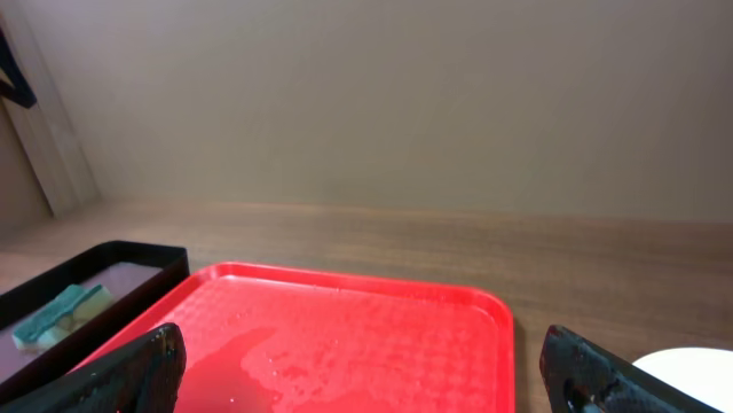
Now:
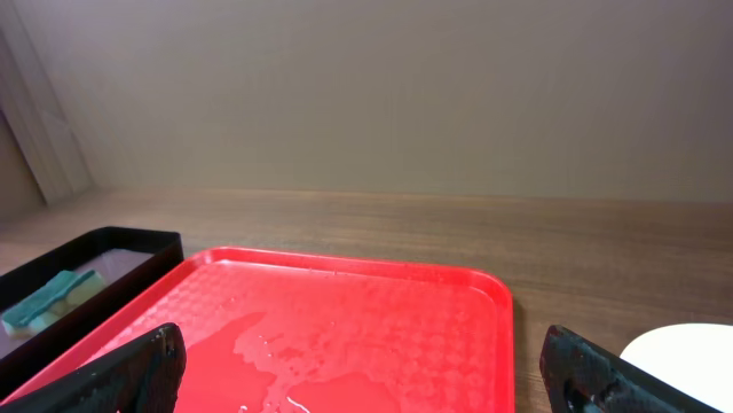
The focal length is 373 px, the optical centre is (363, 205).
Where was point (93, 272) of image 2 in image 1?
[100, 287]
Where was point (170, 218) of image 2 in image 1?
[175, 231]
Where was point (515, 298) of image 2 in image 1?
[516, 318]
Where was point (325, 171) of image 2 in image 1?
[329, 186]
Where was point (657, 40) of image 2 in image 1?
[655, 65]
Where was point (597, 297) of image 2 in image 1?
[597, 318]
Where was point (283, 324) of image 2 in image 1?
[288, 341]
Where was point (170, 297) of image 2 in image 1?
[176, 313]
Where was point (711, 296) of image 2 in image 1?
[710, 319]
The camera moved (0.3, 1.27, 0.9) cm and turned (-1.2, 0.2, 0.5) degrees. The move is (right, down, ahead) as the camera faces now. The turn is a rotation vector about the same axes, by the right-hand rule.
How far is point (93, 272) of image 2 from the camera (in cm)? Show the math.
Match in image 1: (100, 287)
Lens distortion: small
Corrected for the turn = (100, 287) rotated by (1.2, -0.2, -0.5) degrees = (100, 281)
Disparity in y = 281 − 272 = 9 px, too small to triangulate
Depth ≈ 46.7 cm
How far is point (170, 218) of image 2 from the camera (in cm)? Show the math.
Match in image 1: (175, 231)
Lens distortion: small
Corrected for the turn = (175, 231) rotated by (1.2, -0.2, -0.5) degrees = (174, 225)
Disparity in y = 225 − 218 = 7 px, too small to triangulate
Depth ≈ 67.3 cm
